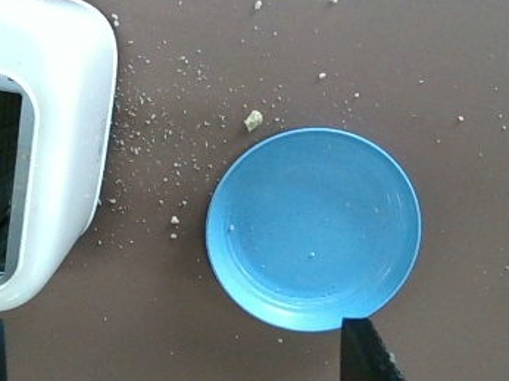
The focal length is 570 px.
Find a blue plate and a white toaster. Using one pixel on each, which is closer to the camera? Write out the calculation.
Blue plate: at (312, 219), depth ~ 54.0 cm
White toaster: at (27, 53), depth ~ 35.8 cm
Compare the depths: 35.8 < 54.0
Closer: white toaster
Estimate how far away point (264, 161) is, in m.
0.52
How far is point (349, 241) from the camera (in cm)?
54.2
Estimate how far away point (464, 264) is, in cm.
55.2
